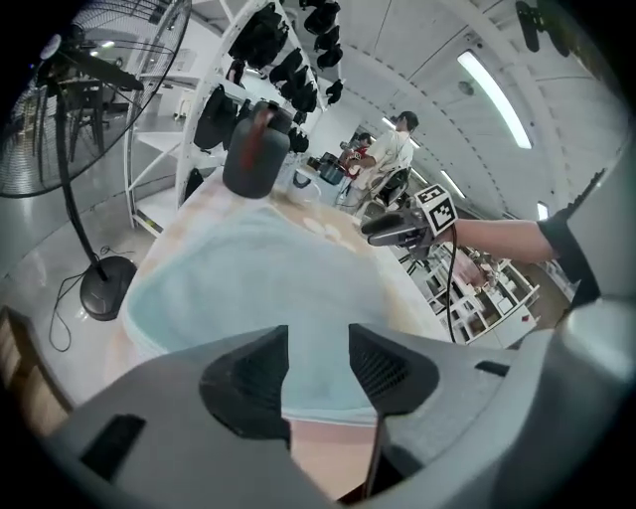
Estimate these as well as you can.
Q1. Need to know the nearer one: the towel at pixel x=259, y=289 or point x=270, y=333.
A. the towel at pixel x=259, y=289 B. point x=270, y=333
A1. B

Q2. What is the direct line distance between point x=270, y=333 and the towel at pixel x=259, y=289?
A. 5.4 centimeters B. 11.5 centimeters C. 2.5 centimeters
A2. B

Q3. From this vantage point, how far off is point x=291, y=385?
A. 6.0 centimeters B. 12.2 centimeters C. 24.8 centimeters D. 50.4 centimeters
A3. B

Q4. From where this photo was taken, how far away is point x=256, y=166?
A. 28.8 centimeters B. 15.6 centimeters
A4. A

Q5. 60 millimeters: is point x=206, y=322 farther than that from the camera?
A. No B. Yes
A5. B

